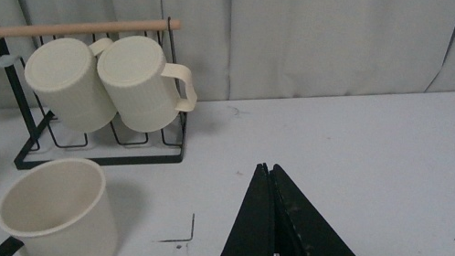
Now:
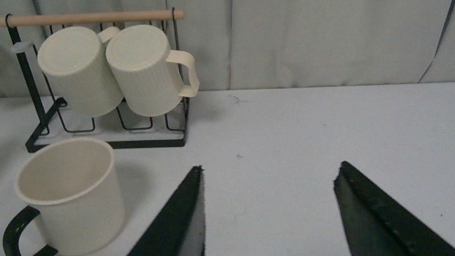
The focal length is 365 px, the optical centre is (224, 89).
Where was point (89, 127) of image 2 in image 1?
[82, 142]
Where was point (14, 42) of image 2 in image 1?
[1, 54]
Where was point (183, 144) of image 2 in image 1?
[180, 160]
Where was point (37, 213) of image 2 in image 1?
[21, 244]
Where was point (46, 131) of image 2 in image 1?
[36, 146]
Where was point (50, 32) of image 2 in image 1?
[40, 43]
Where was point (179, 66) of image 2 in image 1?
[175, 80]
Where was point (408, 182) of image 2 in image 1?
[418, 201]
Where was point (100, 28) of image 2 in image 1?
[93, 39]
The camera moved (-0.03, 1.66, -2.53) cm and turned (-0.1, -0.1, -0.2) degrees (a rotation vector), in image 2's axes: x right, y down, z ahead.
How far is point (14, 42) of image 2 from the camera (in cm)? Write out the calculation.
Same point in image 1: (1, 54)
Lens distortion: small
Without the rotation = (1, 54) rotated by (0.1, 0.1, 0.2) degrees = (2, 53)
Parallax in x = 2 − 14 = -12 px
Pixels from centre = 2 − 224 = -222 px
Depth = (focal length × move right − pixels from centre × move ahead) ÷ parallax = (365 × (-0.03) − (-222) × (-2.53)) ÷ (-12) = (-10.95 − 561.66) ÷ (-12) = -572.61 ÷ (-12) = 47.7 cm
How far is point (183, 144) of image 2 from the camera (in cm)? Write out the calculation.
Same point in image 1: (180, 160)
Lens distortion: small
Without the rotation = (180, 160) rotated by (0.1, 0.1, 0.2) degrees = (180, 159)
Parallax in y = 159 − 144 = 15 px
Pixels from centre = 159 − 89 = 70 px
Depth = (focal length × move down − pixels from centre × move ahead) ÷ parallax = (365 × 1.66 − 70 × (-2.53)) ÷ 15 = (605.9 − (-177.1)) ÷ 15 = 783 ÷ 15 = 52.2 cm
